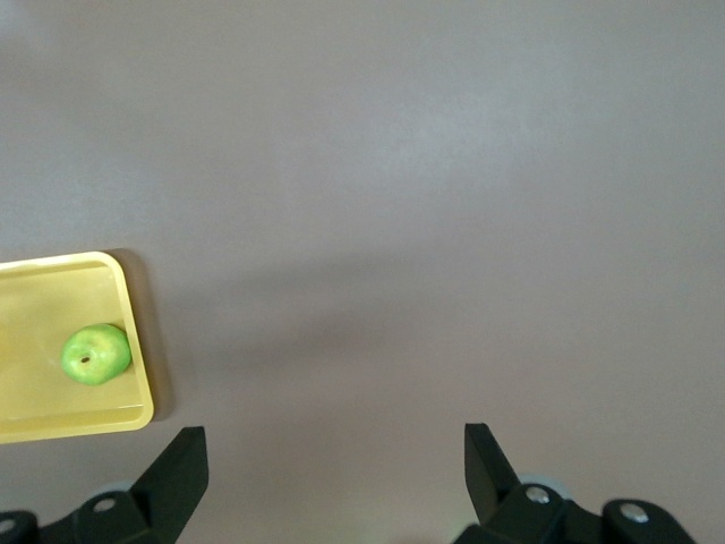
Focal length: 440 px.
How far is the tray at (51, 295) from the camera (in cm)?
64.4
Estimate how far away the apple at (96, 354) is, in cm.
57.9
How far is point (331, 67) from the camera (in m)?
0.56
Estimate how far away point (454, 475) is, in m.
0.65
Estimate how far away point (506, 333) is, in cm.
60.9
